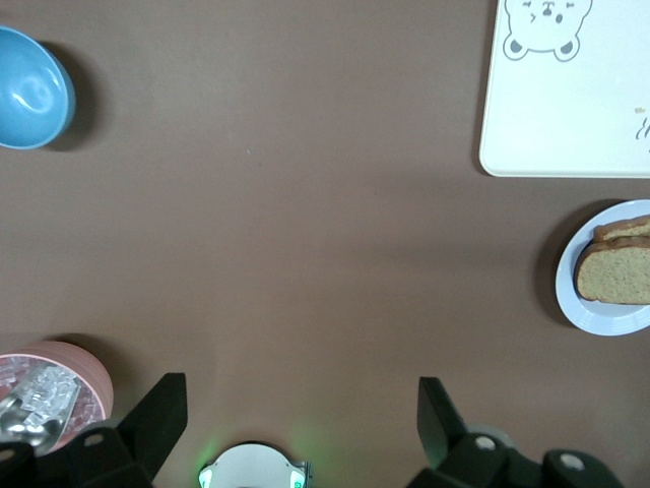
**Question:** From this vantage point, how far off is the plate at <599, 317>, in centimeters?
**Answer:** 61.7 centimeters

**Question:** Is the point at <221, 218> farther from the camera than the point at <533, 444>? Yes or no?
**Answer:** no

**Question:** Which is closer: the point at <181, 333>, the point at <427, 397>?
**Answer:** the point at <427, 397>

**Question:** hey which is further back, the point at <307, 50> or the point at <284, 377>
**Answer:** the point at <284, 377>

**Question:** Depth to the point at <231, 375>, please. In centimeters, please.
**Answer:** 64.6 centimeters

